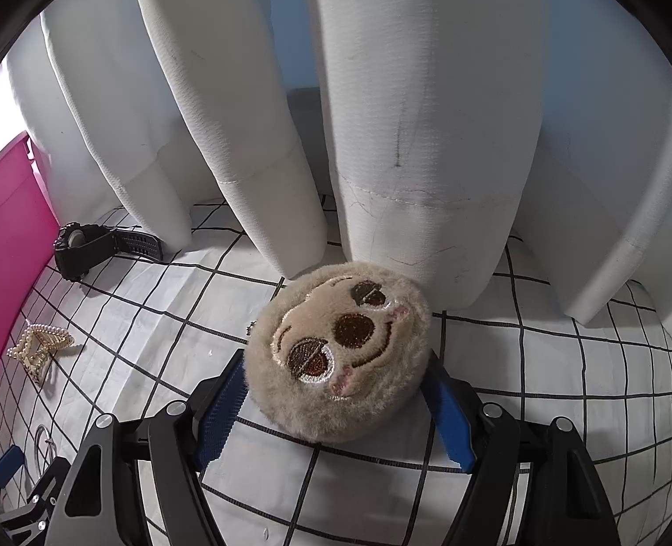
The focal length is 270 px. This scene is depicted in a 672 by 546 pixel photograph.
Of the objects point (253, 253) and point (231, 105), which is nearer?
point (231, 105)

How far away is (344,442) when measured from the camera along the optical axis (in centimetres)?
9.9

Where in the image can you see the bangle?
(43, 443)

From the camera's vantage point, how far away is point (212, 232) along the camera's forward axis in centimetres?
19.5

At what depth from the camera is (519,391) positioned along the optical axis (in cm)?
10.2

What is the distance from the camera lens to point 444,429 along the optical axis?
70 mm

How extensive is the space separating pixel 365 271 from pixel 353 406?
2.08 inches

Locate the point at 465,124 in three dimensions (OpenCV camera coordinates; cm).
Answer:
(3.8, -4.4, 6.5)

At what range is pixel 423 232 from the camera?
3.79 inches

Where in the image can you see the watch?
(87, 245)

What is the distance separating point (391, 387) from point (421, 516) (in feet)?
0.21

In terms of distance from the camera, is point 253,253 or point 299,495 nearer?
point 299,495

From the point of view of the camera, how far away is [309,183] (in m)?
0.14

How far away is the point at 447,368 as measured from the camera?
11.7cm

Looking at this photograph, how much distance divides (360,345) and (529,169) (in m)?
0.10

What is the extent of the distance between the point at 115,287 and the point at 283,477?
195mm

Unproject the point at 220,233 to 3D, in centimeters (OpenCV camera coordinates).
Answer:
(-8.8, -3.1, 19.4)

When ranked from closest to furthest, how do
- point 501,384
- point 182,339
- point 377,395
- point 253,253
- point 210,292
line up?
point 377,395 → point 501,384 → point 182,339 → point 210,292 → point 253,253

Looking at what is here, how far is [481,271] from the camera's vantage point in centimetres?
11.4
